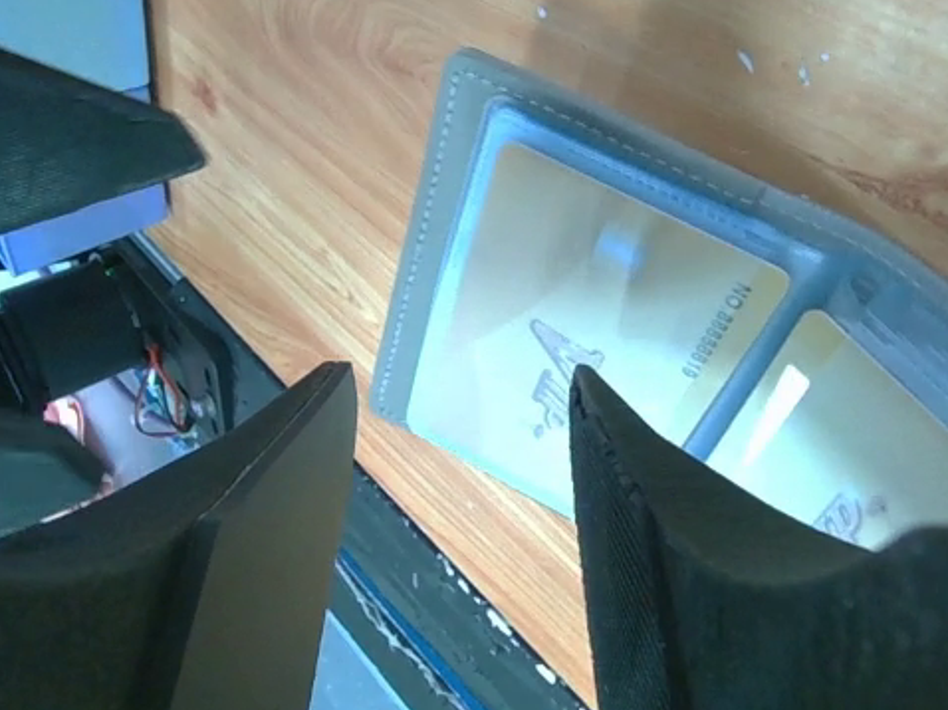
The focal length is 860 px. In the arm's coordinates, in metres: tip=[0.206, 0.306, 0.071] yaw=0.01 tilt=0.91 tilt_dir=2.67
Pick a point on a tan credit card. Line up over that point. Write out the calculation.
Tan credit card: at (597, 286)
Where the gripper would land: (564, 329)
Error right in the picture: about 0.006 m
Error up in the picture: about 0.011 m
Picture right, in the arm's axes = (cos(yaw), sin(yaw)) = (cos(0.01), sin(0.01)) = (1.000, 0.010)
Picture up, in the arm's axes = (-sin(yaw), cos(yaw)) = (-0.010, 1.000)
Move = error right * picture right + error up * picture up = 0.006 * (1.000, 0.010) + 0.011 * (-0.010, 1.000) = (0.006, 0.011) m
Goal = tip + move = (0.206, 0.306) + (0.006, 0.011) = (0.212, 0.317) m
Distance to move = sqrt(0.006^2 + 0.011^2) = 0.013 m
Lined up already (within 0.02 m)? 0.013 < 0.02, so yes
